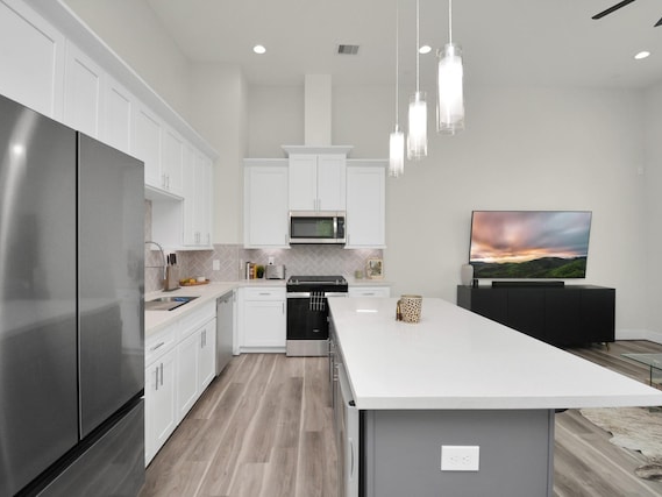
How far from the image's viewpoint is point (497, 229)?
5.16 m

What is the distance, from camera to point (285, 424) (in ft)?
8.80

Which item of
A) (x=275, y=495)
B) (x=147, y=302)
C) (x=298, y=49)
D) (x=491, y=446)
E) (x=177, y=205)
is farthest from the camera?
(x=298, y=49)

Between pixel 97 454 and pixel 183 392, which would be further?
pixel 183 392

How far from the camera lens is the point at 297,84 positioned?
5052 mm

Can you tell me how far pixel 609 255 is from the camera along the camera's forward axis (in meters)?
5.31

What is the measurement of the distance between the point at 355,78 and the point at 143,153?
11.0 feet

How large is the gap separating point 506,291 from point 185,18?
5045 mm

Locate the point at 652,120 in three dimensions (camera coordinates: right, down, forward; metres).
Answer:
(4.68, -1.87, 5.22)

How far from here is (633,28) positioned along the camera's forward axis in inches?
152

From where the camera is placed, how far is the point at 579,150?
531 cm

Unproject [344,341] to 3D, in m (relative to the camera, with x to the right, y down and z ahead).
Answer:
(0.07, 0.44, 1.66)

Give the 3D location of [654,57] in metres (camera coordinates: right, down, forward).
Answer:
(4.04, -2.39, 4.47)

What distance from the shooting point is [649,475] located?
2126 mm

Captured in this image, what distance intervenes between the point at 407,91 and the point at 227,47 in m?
2.59

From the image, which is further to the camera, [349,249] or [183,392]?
[349,249]

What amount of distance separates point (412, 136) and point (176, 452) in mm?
2474

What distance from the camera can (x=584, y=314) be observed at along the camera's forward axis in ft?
15.8

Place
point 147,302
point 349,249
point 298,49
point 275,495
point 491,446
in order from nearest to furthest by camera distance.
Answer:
point 491,446 < point 275,495 < point 147,302 < point 298,49 < point 349,249

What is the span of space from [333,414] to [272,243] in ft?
8.59

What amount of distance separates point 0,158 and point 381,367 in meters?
1.28

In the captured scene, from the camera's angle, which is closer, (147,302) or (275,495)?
(275,495)

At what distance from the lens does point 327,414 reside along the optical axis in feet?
9.30
